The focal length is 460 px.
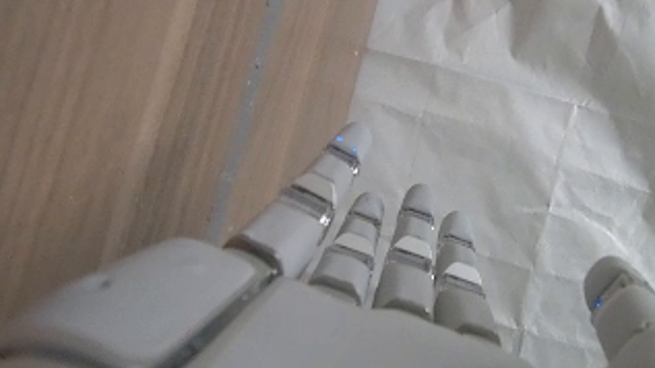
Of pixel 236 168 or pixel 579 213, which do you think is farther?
pixel 579 213

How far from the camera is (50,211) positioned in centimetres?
16.8

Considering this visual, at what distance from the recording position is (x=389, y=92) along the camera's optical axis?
50.8 cm

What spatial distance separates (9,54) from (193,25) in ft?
0.27

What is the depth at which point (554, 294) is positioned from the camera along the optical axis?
0.44 metres

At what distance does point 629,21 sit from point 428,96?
21.9 cm

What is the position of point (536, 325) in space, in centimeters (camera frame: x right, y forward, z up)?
(22.1, 44.7, -14.0)

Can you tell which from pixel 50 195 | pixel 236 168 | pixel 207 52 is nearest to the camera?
pixel 50 195

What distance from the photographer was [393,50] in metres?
0.51

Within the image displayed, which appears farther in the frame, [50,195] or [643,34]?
[643,34]

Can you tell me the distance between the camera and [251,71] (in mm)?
277

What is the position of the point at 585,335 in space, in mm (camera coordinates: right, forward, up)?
(273, 434, -150)

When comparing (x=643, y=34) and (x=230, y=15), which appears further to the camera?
(x=643, y=34)

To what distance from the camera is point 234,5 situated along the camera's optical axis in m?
0.24

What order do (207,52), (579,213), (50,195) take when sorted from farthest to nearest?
1. (579,213)
2. (207,52)
3. (50,195)

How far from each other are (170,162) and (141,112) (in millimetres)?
32

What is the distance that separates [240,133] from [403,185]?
0.823ft

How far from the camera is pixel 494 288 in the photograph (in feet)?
1.51

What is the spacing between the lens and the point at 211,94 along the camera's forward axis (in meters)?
0.24

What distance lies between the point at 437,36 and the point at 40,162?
1.394 ft

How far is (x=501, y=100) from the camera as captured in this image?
472mm

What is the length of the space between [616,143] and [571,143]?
49mm

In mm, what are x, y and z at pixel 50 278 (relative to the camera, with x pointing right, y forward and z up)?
(-86, 175, -29)
